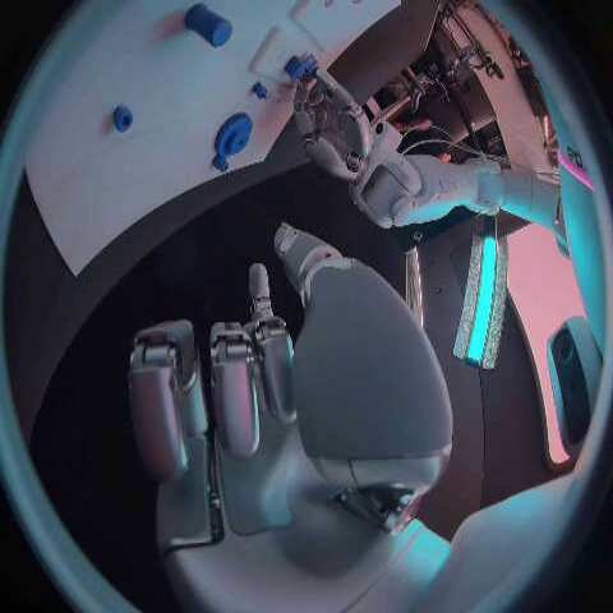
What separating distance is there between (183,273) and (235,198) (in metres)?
0.207

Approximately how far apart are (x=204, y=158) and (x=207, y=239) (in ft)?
0.543

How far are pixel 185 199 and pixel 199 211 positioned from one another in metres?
0.049

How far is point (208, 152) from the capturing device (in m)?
0.182

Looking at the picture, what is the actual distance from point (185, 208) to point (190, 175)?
0.106m

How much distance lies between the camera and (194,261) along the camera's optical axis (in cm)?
30.5

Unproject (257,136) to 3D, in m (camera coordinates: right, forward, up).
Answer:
(-0.082, 0.244, 0.244)

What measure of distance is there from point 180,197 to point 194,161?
10.2 centimetres

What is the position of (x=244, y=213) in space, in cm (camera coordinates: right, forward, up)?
(-15.2, 40.7, 19.0)

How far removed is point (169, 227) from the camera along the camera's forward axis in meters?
0.250

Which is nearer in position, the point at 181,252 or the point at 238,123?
the point at 238,123

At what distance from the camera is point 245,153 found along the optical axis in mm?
265

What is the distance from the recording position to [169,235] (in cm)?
25.9

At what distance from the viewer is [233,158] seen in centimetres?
24.8

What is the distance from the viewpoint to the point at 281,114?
234mm

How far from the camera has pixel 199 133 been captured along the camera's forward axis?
14.2cm

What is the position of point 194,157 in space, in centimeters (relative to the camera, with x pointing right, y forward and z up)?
(-14.4, 16.7, 15.7)

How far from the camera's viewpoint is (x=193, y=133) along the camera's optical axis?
0.441 feet

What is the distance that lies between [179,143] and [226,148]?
76mm
